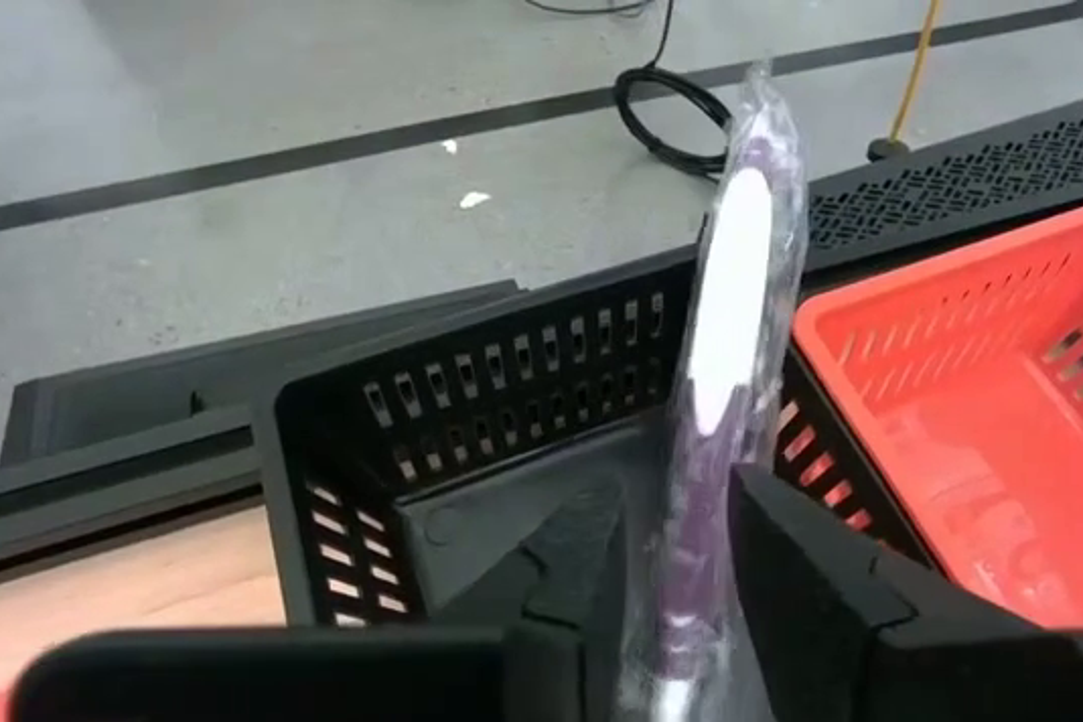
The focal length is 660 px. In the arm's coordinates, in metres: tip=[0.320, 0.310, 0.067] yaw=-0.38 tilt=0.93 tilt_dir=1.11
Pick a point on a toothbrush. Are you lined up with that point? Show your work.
Toothbrush: pixel (725, 305)
Spot straight below the gripper: (647, 542)
Error right in the image: about 0.014 m
Error up in the image: about 0.043 m
Image right, in the arm's axes = (cos(yaw), sin(yaw)) = (cos(-0.38), sin(-0.38)) = (0.929, -0.371)
Image up, in the arm's axes = (-sin(yaw), cos(yaw)) = (0.371, 0.929)
Move = error right * image right + error up * image up = 0.014 * (0.929, -0.371) + 0.043 * (0.371, 0.929) = (0.029, 0.035) m
New position = tip + move = (0.320, 0.310) + (0.029, 0.035) = (0.349, 0.345) m
Length of the move = sqrt(0.029^2 + 0.035^2) = 0.045 m
Lined up (within 0.02 m)? 0.045 >= 0.02, so no
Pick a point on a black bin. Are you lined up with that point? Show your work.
Black bin: pixel (465, 406)
Spot straight below the gripper: (647, 542)
Error right in the image: about -0.041 m
Error up in the image: about 0.033 m
Image right, in the arm's axes = (cos(yaw), sin(yaw)) = (cos(-0.38), sin(-0.38)) = (0.929, -0.371)
Image up, in the arm's axes = (-sin(yaw), cos(yaw)) = (0.371, 0.929)
Move = error right * image right + error up * image up = -0.041 * (0.929, -0.371) + 0.033 * (0.371, 0.929) = (-0.026, 0.046) m
New position = tip + move = (0.320, 0.310) + (-0.026, 0.046) = (0.294, 0.356) m
Length of the move = sqrt((-0.026)^2 + 0.046^2) = 0.053 m
Lined up (within 0.02 m)? 0.053 >= 0.02, so no
